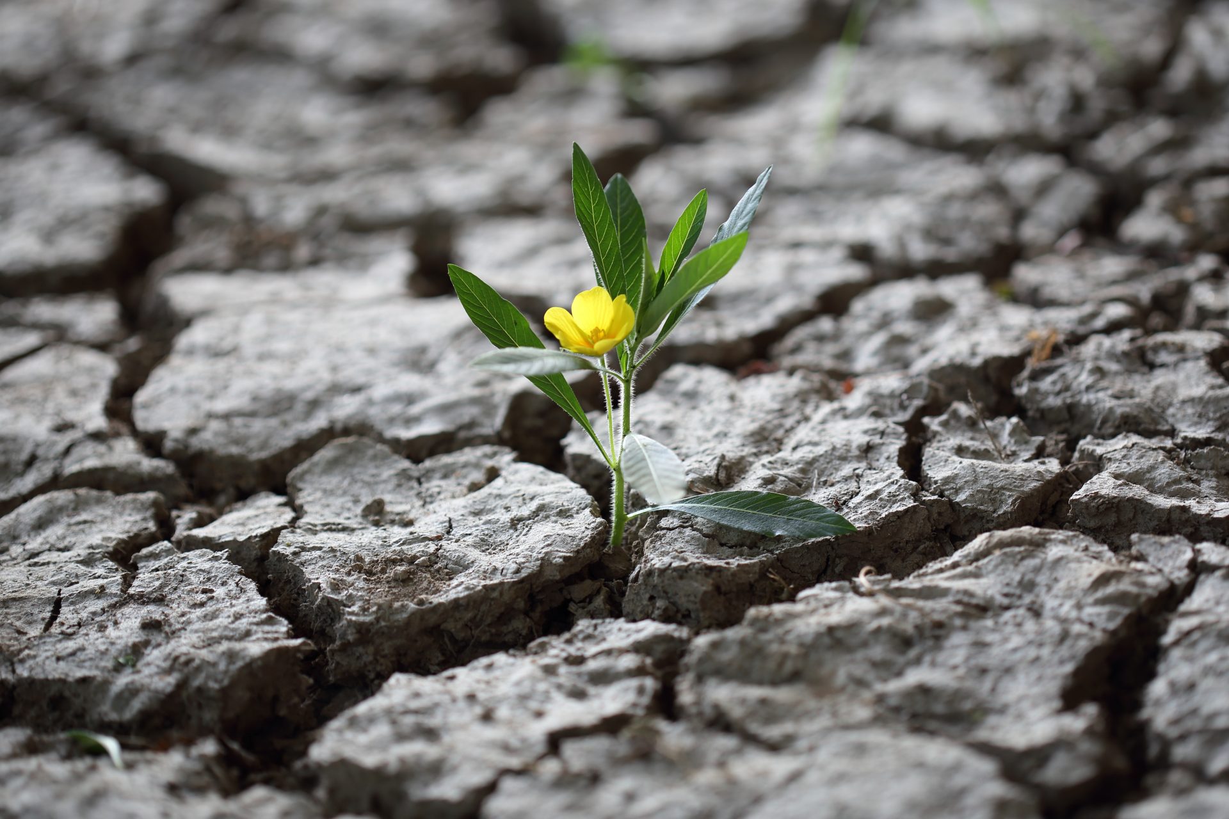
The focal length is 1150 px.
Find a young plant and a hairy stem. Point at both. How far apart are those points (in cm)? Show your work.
Young plant: pixel (633, 340), depth ≈ 38.2 cm
Hairy stem: pixel (619, 461), depth ≈ 37.7 cm
Offset in the image plane ≈ 4.0 cm
Depth offset = 38.2 − 37.7 = 0.5 cm
Straight-line distance = √(offset in the image plane² + depth offset²) = √(4.0² + 0.5²) = 4.0 cm
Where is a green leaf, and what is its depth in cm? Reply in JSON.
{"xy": [761, 514], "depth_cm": 37.3}
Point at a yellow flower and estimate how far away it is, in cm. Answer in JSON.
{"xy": [591, 322], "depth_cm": 36.9}
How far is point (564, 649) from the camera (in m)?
0.361
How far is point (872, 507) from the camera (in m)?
0.395
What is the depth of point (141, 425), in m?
0.495
